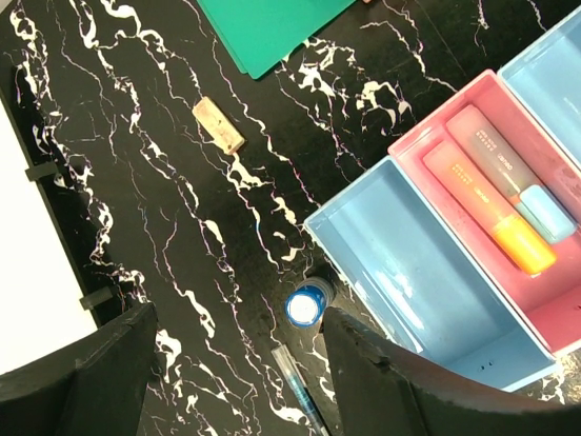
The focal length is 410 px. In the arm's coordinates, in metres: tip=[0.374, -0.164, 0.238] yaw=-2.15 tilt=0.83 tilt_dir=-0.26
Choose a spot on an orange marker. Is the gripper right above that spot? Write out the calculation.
Orange marker: at (448, 163)
Spot straight below the gripper: (325, 257)
Gap right in the picture ≈ 0.093 m
Gap up in the picture ≈ 0.077 m
Picture right, in the arm's axes = (cos(yaw), sin(yaw)) = (cos(-2.15), sin(-2.15)) = (-0.547, -0.837)
Picture up, in the arm's axes = (-sin(yaw), cos(yaw)) = (0.837, -0.547)
Move = gap right * picture right + gap up * picture up = 0.093 * (-0.547, -0.837) + 0.077 * (0.837, -0.547) = (0.014, -0.120) m
Target = tip + move = (0.374, -0.164) + (0.014, -0.120) = (0.388, -0.284) m
Distance to move = sqrt(0.014^2 + (-0.120)^2) = 0.121 m
Lined up (within 0.02 m)? 0.121 >= 0.02, so no
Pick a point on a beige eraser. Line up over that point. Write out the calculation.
Beige eraser: at (209, 116)
Spot straight below the gripper: (325, 257)
Gap right in the picture ≈ -0.106 m
Gap up in the picture ≈ 0.125 m
Picture right, in the arm's axes = (cos(yaw), sin(yaw)) = (cos(-2.15), sin(-2.15)) = (-0.547, -0.837)
Picture up, in the arm's axes = (-sin(yaw), cos(yaw)) = (0.837, -0.547)
Move = gap right * picture right + gap up * picture up = -0.106 * (-0.547, -0.837) + 0.125 * (0.837, -0.547) = (0.163, 0.020) m
Target = tip + move = (0.374, -0.164) + (0.163, 0.020) = (0.537, -0.144) m
Distance to move = sqrt(0.163^2 + 0.020^2) = 0.164 m
Already lined up (within 0.02 m)? 0.164 >= 0.02, so no
